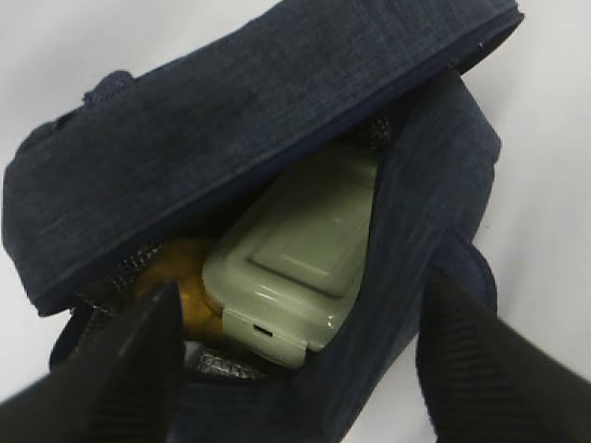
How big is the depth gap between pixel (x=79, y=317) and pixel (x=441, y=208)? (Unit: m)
roughly 0.070 m
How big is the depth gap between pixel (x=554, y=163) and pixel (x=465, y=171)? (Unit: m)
roughly 0.156 m
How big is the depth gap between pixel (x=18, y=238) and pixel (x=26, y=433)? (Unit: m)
roughly 0.138 m
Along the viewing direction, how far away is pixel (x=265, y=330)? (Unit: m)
roughly 0.256 m
